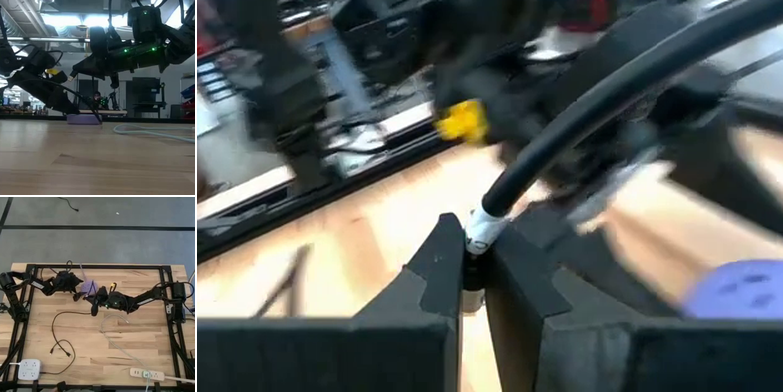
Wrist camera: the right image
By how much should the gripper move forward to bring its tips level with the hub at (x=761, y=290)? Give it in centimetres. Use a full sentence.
The hub at (x=761, y=290) lies ahead of the gripper tips, along the gripper axis, by 6.3 centimetres.
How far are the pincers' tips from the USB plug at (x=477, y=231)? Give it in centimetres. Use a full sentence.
The distance from the fingertips to the USB plug at (x=477, y=231) is 2.3 centimetres.
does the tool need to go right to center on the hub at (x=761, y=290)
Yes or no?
yes
